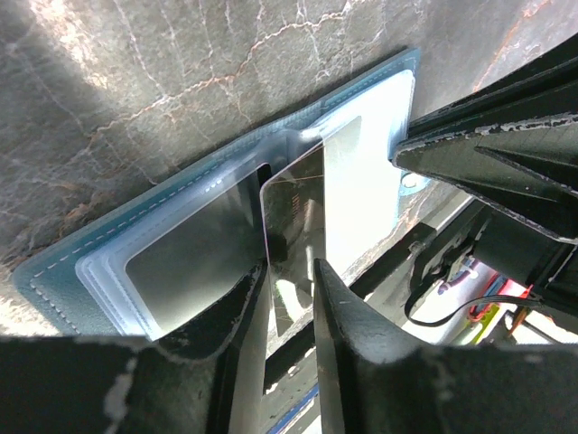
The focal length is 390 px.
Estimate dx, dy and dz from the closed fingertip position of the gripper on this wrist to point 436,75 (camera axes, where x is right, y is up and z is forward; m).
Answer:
(0.070, 0.087, 0.036)

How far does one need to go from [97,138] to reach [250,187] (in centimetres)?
4.9

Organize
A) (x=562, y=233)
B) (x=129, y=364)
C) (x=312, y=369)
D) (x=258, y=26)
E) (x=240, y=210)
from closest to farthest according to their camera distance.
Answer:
(x=129, y=364)
(x=258, y=26)
(x=240, y=210)
(x=562, y=233)
(x=312, y=369)

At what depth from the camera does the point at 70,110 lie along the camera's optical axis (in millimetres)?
85

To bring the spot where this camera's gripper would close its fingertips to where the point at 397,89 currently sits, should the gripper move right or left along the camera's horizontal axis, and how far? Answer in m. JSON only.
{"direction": "right", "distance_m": 0.044}

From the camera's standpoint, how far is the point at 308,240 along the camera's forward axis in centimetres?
15.8

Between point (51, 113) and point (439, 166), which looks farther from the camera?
point (439, 166)

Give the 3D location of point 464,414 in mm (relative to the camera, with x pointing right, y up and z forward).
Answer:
(14, -15, 30)

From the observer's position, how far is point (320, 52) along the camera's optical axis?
126mm

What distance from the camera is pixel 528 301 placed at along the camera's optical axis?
0.315 meters

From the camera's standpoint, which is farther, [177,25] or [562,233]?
[562,233]

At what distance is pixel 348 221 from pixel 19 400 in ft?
0.539

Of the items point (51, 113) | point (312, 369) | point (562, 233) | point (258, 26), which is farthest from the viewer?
point (312, 369)

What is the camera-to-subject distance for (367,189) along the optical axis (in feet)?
0.595

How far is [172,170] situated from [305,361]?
0.185 m

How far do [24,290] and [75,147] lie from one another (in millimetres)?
39

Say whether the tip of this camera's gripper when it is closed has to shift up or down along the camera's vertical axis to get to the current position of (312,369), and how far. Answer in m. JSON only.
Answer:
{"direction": "down", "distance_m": 0.086}

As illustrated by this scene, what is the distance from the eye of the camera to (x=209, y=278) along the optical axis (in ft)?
0.436

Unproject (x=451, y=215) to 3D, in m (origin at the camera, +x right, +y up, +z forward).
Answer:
(0.131, 0.001, 0.315)

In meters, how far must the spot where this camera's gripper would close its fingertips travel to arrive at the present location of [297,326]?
0.081

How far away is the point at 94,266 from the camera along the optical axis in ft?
0.337

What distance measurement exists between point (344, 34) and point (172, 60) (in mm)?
63

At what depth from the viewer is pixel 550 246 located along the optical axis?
307 millimetres

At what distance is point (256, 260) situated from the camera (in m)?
0.147

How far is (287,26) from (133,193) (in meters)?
0.064

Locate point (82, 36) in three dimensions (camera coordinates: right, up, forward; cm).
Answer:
(-4.2, 3.6, 7.9)

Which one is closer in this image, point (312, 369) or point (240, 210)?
point (240, 210)
